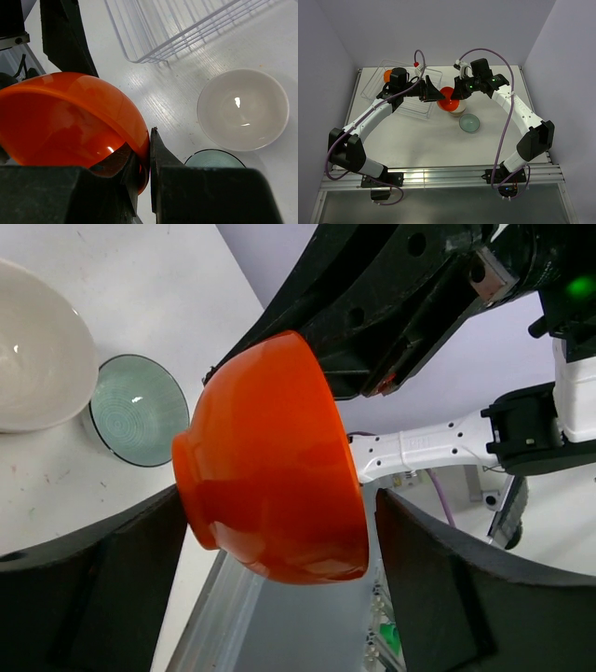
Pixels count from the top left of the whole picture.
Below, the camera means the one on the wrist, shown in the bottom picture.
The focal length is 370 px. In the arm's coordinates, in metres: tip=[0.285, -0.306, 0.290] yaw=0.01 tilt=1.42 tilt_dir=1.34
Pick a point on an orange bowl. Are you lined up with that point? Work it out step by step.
Orange bowl: at (270, 467)
Spot straight below the gripper: (1, 543)
Offset right in the picture ≈ -0.031 m (as if seen from straight overhead; perspective puts the point's pixel right of the landing spot)
Offset up in the picture ≈ -0.002 m
Picture right, in the arm's axes = (cos(yaw), sin(yaw)) = (cos(0.01), sin(0.01)) = (1.000, 0.010)
Picture up, in the arm's axes = (-sin(yaw), cos(yaw)) = (-0.010, 1.000)
Move = offset right · picture right + offset up · picture up = -0.031 · (1.000, 0.010) + (-0.002) · (-0.010, 1.000) = (-0.031, -0.002) m
New position = tip + move = (0.285, -0.306) + (-0.031, -0.002) = (0.254, -0.308) m
Length of the move = √((-0.031)² + (-0.002)²) = 0.031 m
Lined up (within 0.02 m)? 0.031 ≥ 0.02, so no
